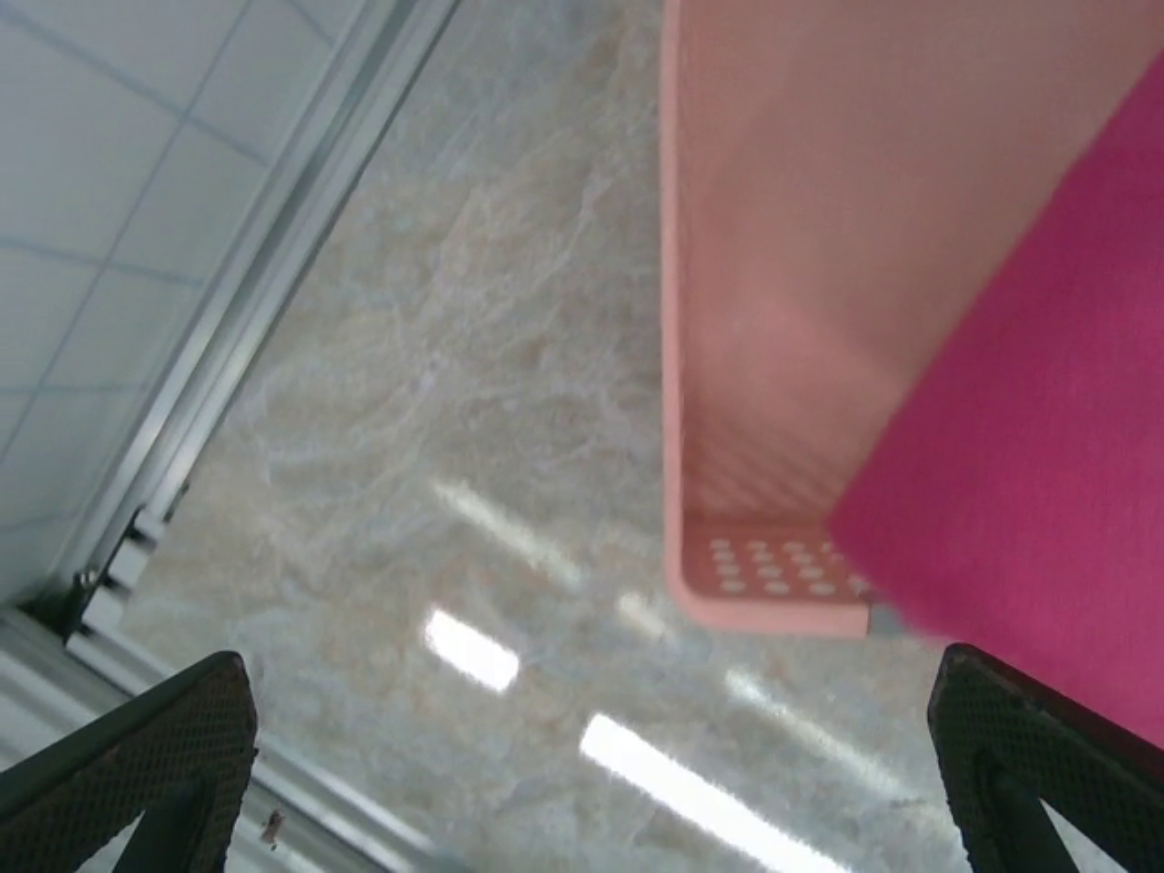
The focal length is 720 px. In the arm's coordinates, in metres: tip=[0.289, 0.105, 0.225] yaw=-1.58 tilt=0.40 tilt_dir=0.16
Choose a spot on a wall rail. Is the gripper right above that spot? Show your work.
Wall rail: at (253, 315)
Going straight down, the gripper lands at: (627, 483)
Offset right in the image ≈ -0.175 m
Offset up in the image ≈ 0.078 m
Image right, in the arm's axes = (cos(yaw), sin(yaw)) = (cos(-1.58), sin(-1.58)) = (-0.009, -1.000)
Image up, in the arm's axes = (-sin(yaw), cos(yaw)) = (1.000, -0.009)
Move = offset right × image right + offset up × image up = -0.175 × (-0.009, -1.000) + 0.078 × (1.000, -0.009) = (0.080, 0.174) m
Target = tip + move = (0.289, 0.105) + (0.080, 0.174) = (0.369, 0.279) m
Length of the move = √(0.080² + 0.174²) = 0.192 m
Lined up (within 0.02 m)? 0.192 ≥ 0.02, so no
